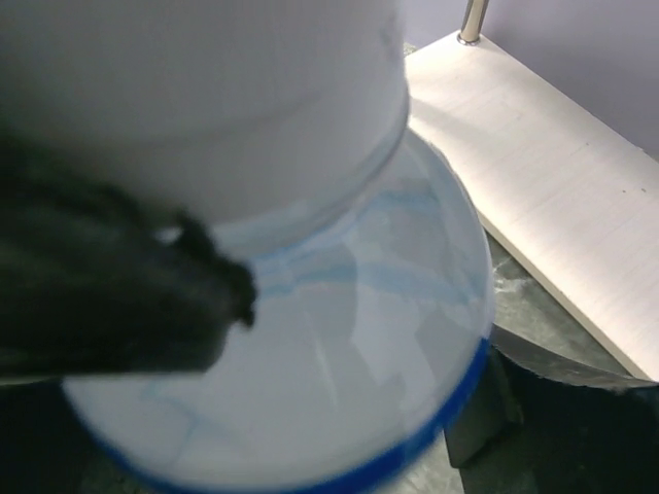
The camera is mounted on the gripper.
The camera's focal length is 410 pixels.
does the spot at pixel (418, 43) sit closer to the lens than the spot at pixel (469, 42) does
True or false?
false
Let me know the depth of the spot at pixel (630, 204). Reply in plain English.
The spot at pixel (630, 204) lies at roughly 40.8 centimeters from the camera.
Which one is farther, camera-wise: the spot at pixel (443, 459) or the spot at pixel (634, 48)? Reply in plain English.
Between the spot at pixel (634, 48) and the spot at pixel (443, 459), the one that lies farther from the camera is the spot at pixel (634, 48).
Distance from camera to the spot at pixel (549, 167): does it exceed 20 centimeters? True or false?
true
